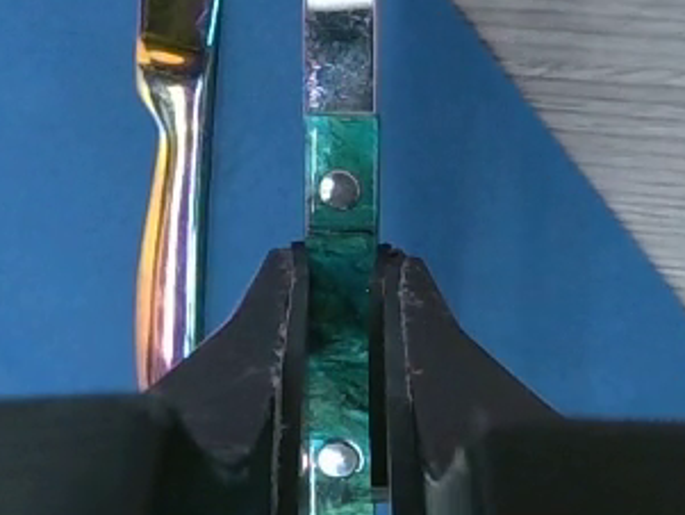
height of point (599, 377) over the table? It's 0.0 cm up.
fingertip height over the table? I'd estimate 5.5 cm.
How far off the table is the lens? The camera is at 18.9 cm.
